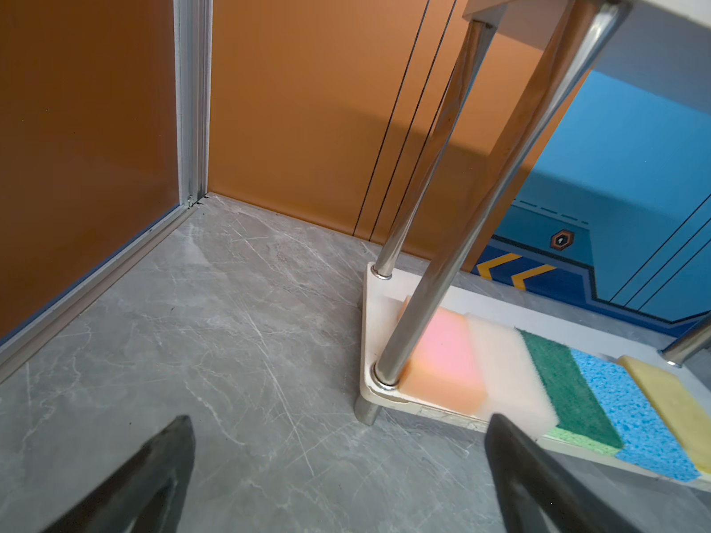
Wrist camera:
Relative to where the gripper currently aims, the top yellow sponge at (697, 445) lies 35.5 centimetres to the right and 19.7 centimetres down.
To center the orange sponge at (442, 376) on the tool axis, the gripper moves 9.1 centimetres to the right and 11.3 centimetres down.
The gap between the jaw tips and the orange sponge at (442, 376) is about 19.3 centimetres.
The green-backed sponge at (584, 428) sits 30.2 centimetres from the gripper's fingertips.
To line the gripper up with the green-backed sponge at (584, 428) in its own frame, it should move 22.6 centimetres to the right and 16.3 centimetres down.
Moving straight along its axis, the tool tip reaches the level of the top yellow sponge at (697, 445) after 12.3 centimetres.
